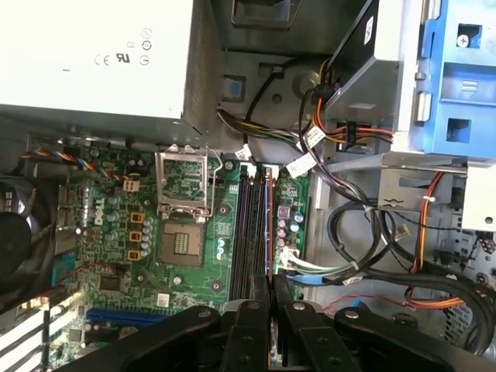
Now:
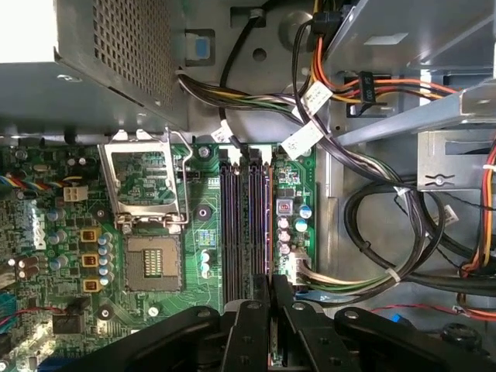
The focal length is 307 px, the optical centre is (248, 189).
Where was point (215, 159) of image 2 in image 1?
[236, 171]
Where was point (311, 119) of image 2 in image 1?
[309, 151]
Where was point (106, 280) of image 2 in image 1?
[146, 253]
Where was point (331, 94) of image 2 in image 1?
[324, 135]
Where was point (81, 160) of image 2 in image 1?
[139, 162]
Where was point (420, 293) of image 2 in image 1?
[378, 288]
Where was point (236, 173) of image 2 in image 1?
[251, 183]
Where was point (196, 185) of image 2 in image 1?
[220, 189]
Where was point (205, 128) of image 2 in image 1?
[231, 147]
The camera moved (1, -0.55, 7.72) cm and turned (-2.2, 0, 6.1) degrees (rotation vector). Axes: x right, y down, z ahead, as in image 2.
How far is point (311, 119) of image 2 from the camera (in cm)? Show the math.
Same point in image 1: (309, 151)
Lens distortion: small
Without the rotation = (309, 151) rotated by (2.2, 0, -6.1) degrees = (304, 133)
Parallax in y = 133 - 119 = 14 px
Pixels from centre = 133 - 189 = -56 px
Depth = (focal length * move down - pixels from centre * move ahead) / parallax = (307 * (-0.55) - (-56) * 7.72) / 14 = (-168.85 - (-432.32)) / 14 = 263.47 / 14 = 18.8 cm
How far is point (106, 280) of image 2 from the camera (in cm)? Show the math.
Same point in image 1: (146, 253)
Lens distortion: small
Without the rotation = (146, 253) rotated by (2.2, 0, -6.1) degrees = (153, 251)
Parallax in x = 153 - 106 = 47 px
Pixels from centre = 153 - 248 = -95 px
Depth = (focal length * move right - pixels from centre * move ahead) / parallax = (307 * 1 - (-95) * 7.72) / 47 = (307 - (-733.4)) / 47 = 1040.4 / 47 = 22.1 cm
